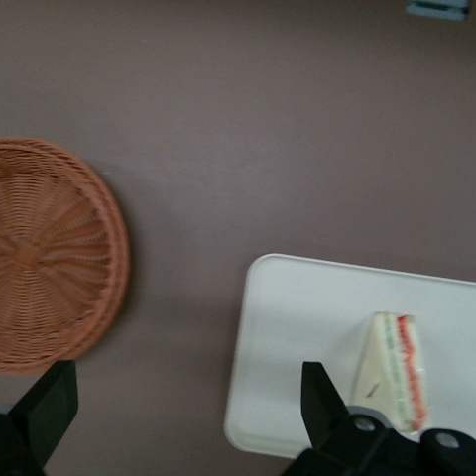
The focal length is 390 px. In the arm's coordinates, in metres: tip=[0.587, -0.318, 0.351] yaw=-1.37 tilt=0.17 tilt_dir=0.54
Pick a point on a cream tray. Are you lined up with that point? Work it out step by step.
Cream tray: at (297, 326)
Spot straight below the gripper: (225, 281)
Offset right in the image ≈ 0.094 m
Offset up in the image ≈ -0.059 m
Image right, in the arm's axes = (cos(yaw), sin(yaw)) = (cos(-1.37), sin(-1.37)) = (0.199, -0.980)
Image up, in the arm's axes = (-sin(yaw), cos(yaw)) = (0.980, 0.199)
Move = offset right · image right + offset up · image up = 0.094 · (0.199, -0.980) + (-0.059) · (0.980, 0.199) = (-0.039, -0.104) m
New position = tip + move = (0.587, -0.318) + (-0.039, -0.104) = (0.548, -0.422) m
Length of the move = √((-0.039)² + (-0.104)²) = 0.111 m
Lined up (within 0.02 m)? 0.111 ≥ 0.02, so no
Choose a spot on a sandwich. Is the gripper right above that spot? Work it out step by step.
Sandwich: at (393, 371)
Spot straight below the gripper: (225, 281)
Offset right in the image ≈ 0.200 m
Offset up in the image ≈ -0.102 m
Image right, in the arm's axes = (cos(yaw), sin(yaw)) = (cos(-1.37), sin(-1.37)) = (0.199, -0.980)
Image up, in the arm's axes = (-sin(yaw), cos(yaw)) = (0.980, 0.199)
Move = offset right · image right + offset up · image up = 0.200 · (0.199, -0.980) + (-0.102) · (0.980, 0.199) = (-0.060, -0.216) m
New position = tip + move = (0.587, -0.318) + (-0.060, -0.216) = (0.527, -0.534) m
Length of the move = √((-0.060)² + (-0.216)²) = 0.224 m
Lined up (within 0.02 m)? 0.224 ≥ 0.02, so no
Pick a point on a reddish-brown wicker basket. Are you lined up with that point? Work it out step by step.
Reddish-brown wicker basket: at (14, 254)
Spot straight below the gripper: (225, 281)
Offset right in the image ≈ -0.283 m
Offset up in the image ≈ 0.039 m
Image right, in the arm's axes = (cos(yaw), sin(yaw)) = (cos(-1.37), sin(-1.37)) = (0.199, -0.980)
Image up, in the arm's axes = (-sin(yaw), cos(yaw)) = (0.980, 0.199)
Move = offset right · image right + offset up · image up = -0.283 · (0.199, -0.980) + 0.039 · (0.980, 0.199) = (-0.018, 0.285) m
New position = tip + move = (0.587, -0.318) + (-0.018, 0.285) = (0.569, -0.033) m
Length of the move = √((-0.018)² + 0.285²) = 0.286 m
Lined up (within 0.02 m)? 0.286 ≥ 0.02, so no
